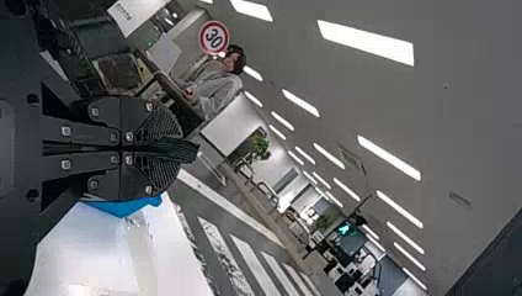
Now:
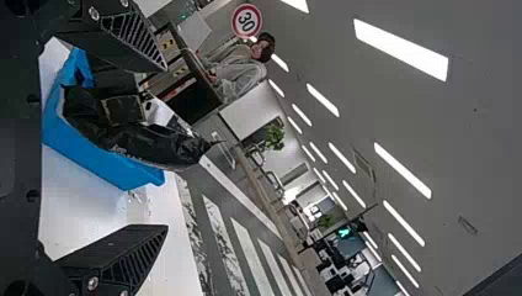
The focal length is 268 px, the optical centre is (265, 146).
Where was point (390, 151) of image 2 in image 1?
[375, 141]
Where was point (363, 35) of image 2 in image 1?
[329, 34]
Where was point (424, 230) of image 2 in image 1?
[420, 212]
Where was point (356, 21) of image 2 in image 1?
[320, 22]
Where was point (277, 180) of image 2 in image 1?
[270, 190]
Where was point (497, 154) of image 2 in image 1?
[474, 126]
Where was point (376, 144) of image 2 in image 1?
[360, 137]
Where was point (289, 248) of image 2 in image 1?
[294, 255]
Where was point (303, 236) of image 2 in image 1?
[305, 240]
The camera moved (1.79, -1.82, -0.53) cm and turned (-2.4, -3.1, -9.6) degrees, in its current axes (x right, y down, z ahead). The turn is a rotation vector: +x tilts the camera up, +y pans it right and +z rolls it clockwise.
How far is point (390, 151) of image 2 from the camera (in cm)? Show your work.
In image 1: (375, 141)
Lens distortion: small
Without the rotation = (375, 141) rotated by (2.4, 3.1, 9.6) degrees = (393, 150)
Shift in x = 393 - 390 = 3 px, too small to triangulate
Estimated depth: about 440.6 cm
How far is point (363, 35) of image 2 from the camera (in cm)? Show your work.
In image 1: (329, 34)
Lens distortion: small
Without the rotation = (329, 34) rotated by (2.4, 3.1, 9.6) degrees = (365, 33)
Shift in x = 365 - 363 = 2 px, too small to triangulate
Estimated depth: about 303.3 cm
